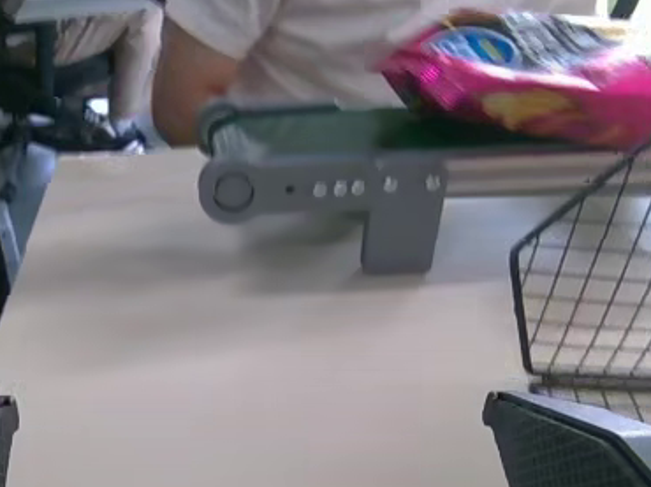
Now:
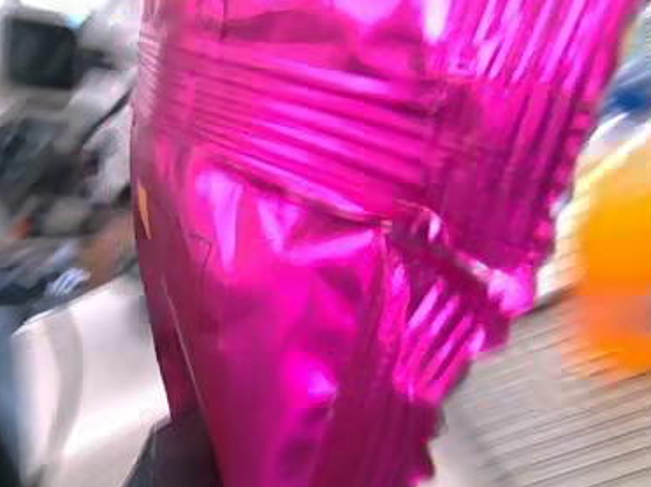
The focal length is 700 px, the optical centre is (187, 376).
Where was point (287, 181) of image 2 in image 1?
moved
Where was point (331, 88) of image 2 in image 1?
moved
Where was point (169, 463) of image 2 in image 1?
on the gripper
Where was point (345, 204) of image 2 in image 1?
moved
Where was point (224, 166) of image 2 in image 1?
moved
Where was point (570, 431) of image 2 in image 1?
out of view
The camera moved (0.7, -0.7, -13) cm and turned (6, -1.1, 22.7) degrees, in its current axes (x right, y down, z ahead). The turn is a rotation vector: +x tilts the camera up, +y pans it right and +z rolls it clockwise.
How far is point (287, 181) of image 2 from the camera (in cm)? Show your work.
In image 1: it moved, so can't triangulate
Depth by eye ≈ 6.6 cm
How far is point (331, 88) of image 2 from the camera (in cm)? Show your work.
In image 1: it moved, so can't triangulate
Depth by eye ≈ 6.1 cm
